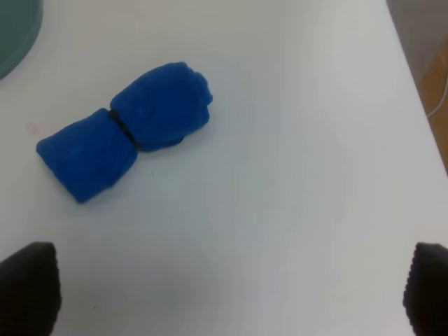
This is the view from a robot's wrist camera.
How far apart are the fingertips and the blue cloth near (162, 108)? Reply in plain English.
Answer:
The blue cloth lies roughly 27.3 centimetres from the fingertips.
